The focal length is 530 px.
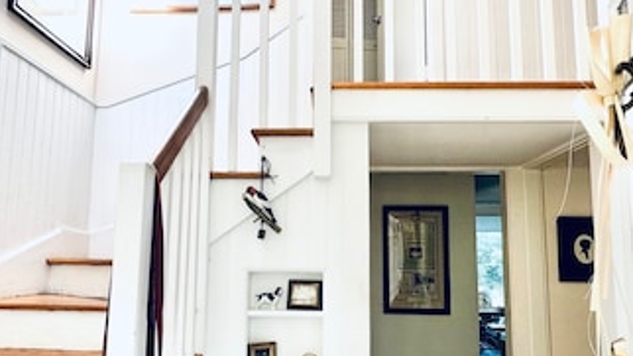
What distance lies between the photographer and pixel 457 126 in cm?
222

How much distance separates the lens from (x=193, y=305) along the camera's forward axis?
1856 mm

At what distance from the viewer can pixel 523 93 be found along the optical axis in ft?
7.00

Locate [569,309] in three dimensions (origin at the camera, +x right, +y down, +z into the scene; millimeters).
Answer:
(1426, 751, 3021)

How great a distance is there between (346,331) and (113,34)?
2455mm

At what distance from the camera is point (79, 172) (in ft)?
10.0

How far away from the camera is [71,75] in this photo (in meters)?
3.00

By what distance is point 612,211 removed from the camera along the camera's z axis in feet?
4.26

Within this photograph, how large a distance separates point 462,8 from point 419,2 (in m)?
0.68

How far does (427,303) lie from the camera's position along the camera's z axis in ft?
14.6

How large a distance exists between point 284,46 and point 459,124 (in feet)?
5.15

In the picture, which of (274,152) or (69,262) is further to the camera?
(69,262)

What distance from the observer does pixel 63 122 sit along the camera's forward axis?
290cm

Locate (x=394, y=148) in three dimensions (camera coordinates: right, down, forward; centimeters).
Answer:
(38, -14, 263)

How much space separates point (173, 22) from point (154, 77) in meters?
0.38

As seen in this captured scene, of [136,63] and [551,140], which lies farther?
[136,63]

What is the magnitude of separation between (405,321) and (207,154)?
298 cm

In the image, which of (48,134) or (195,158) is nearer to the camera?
(195,158)

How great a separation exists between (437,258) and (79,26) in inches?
125

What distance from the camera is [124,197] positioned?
1.19 meters

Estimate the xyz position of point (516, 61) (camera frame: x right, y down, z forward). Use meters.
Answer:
(0.77, -0.45, 2.11)

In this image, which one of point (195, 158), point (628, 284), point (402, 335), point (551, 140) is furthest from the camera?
point (402, 335)

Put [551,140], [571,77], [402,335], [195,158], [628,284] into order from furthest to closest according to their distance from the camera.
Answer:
[402,335], [571,77], [551,140], [195,158], [628,284]
